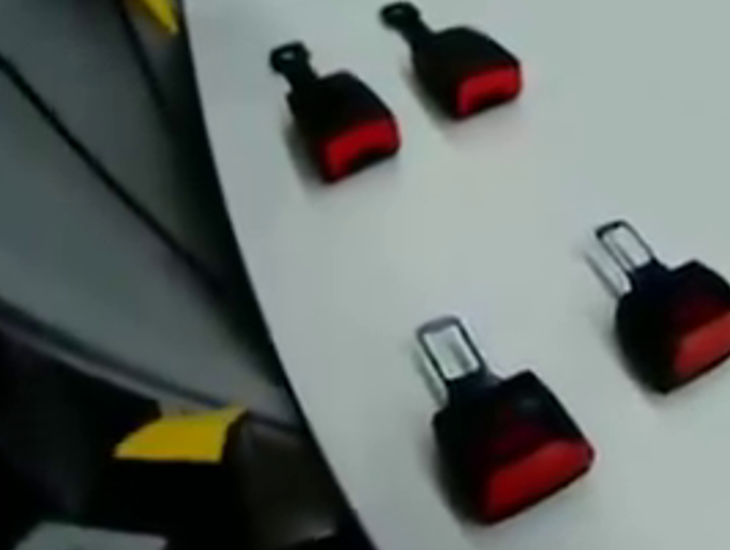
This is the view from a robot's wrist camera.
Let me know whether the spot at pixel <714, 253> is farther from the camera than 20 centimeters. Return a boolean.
true
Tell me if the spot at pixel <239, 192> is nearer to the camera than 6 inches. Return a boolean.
false
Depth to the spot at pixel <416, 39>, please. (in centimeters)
35.9
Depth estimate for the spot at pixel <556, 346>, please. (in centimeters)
24.6
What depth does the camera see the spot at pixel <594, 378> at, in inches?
9.2
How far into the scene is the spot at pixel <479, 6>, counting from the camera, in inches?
16.5
